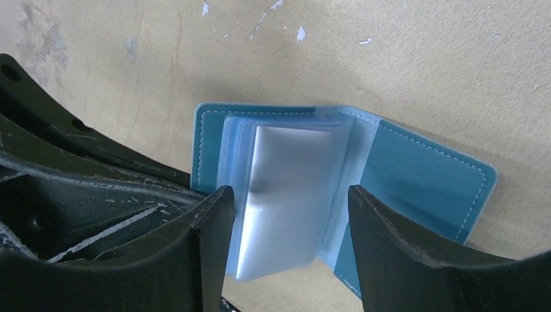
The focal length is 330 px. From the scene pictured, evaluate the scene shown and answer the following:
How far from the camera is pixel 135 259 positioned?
0.227ft

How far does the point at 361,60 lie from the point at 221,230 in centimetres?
10.8

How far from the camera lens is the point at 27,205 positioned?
0.14 m

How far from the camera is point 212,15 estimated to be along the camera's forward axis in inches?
8.21

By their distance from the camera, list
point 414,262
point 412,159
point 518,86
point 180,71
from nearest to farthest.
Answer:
point 414,262 → point 518,86 → point 412,159 → point 180,71

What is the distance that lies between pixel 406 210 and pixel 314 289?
103mm

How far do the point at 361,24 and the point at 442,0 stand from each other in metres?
0.04

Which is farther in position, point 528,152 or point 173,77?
point 173,77

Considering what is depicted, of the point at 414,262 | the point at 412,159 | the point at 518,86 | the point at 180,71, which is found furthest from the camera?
the point at 180,71

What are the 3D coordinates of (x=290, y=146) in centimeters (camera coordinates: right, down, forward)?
(0.7, -0.4, 15.5)

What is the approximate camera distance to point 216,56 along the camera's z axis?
0.22 m

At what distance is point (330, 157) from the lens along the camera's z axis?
0.17 metres

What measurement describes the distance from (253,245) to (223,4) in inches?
5.63

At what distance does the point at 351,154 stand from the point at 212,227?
0.316 feet

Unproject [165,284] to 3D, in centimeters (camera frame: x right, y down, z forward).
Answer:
(-2.3, 2.7, 7.1)

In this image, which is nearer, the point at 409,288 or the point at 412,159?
the point at 409,288

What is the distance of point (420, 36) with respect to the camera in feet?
0.48

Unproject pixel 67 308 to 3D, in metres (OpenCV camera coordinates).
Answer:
(-0.029, 0.021, 0.046)

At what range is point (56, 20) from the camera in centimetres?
30.8

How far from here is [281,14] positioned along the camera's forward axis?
0.596 ft

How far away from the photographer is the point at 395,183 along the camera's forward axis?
0.530 ft

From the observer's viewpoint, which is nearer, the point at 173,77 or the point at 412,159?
the point at 412,159
